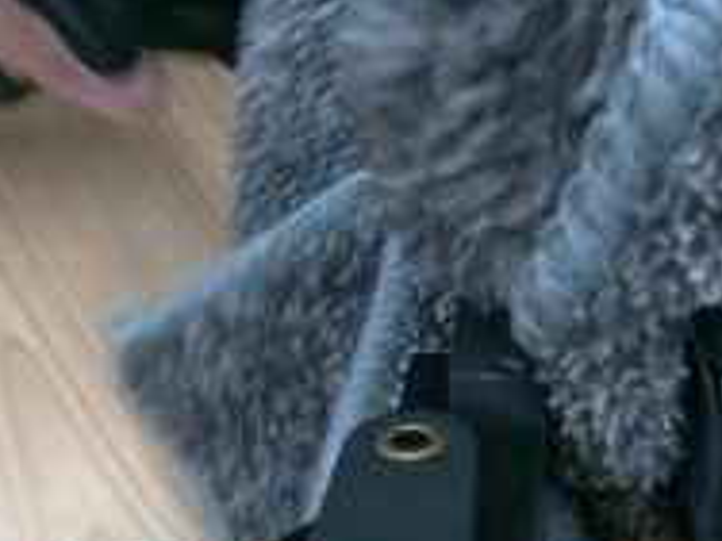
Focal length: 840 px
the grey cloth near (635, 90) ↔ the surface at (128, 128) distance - 0.201 metres.
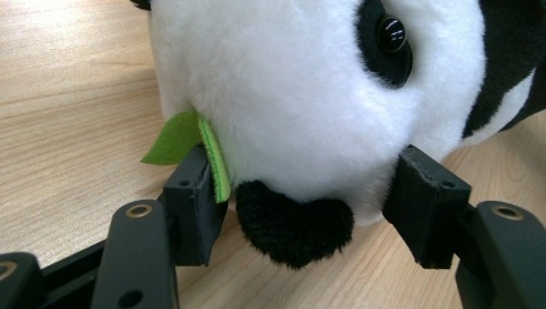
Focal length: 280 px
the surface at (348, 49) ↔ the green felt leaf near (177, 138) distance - 0.063 metres.
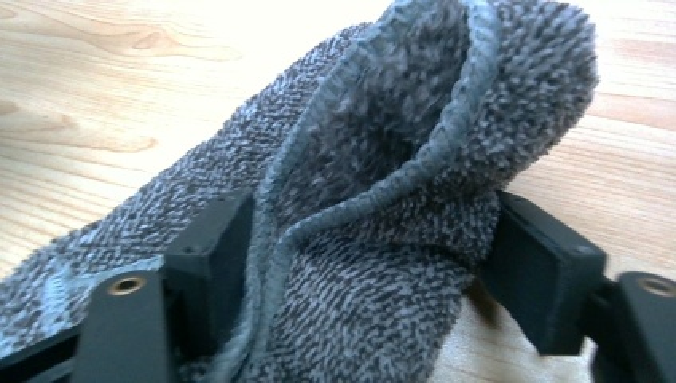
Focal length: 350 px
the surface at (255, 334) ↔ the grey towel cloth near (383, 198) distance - 0.042 metres.
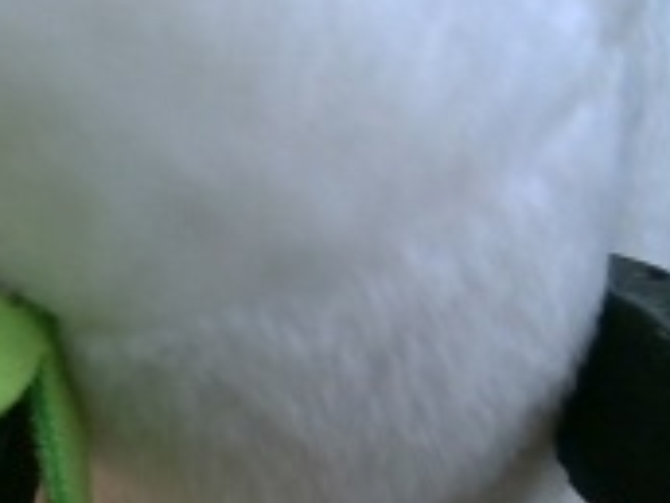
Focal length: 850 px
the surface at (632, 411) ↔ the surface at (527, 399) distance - 0.009 metres.
